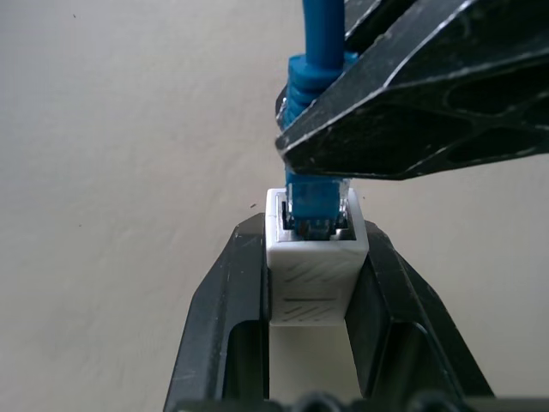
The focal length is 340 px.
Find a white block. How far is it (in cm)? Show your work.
Location: (313, 274)
Edge pixels: (267, 257), (365, 257)
Size in the image = 365 − 267 = 98 px
Physical size ≈ 2.0 cm
Depth = focal length × physical size / size in the image = 340 × 2.0 / 98 = 6.9 cm
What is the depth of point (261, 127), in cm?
11.1
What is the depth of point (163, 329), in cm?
8.8
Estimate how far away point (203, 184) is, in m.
0.10
